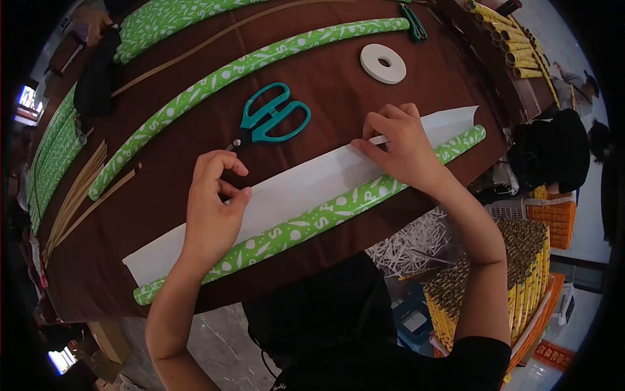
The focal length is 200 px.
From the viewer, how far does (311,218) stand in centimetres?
23.2

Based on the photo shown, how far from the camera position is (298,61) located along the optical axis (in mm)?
257

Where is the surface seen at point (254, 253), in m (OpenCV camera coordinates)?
(-0.068, 0.067, 0.222)

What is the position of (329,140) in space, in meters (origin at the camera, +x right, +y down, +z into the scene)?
(0.023, -0.075, 0.266)

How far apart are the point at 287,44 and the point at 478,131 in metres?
0.36

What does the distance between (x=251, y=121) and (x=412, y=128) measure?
7.89 inches

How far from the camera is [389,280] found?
1.07m

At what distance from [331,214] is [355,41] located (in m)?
0.30

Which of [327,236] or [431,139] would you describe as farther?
[431,139]

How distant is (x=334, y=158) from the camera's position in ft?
0.85

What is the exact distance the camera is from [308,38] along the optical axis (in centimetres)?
23.2

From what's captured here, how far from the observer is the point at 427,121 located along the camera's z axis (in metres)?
0.28

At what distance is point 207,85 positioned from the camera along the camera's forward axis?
0.22m

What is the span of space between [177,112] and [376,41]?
1.164 feet

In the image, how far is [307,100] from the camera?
26.0 centimetres

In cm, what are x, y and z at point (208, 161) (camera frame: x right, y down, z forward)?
(-10.9, -3.7, 18.9)

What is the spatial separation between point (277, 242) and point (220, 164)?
4.30 inches

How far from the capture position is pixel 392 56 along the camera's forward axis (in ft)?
0.87

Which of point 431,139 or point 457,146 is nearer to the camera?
point 457,146

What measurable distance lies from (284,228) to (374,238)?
13.3 centimetres
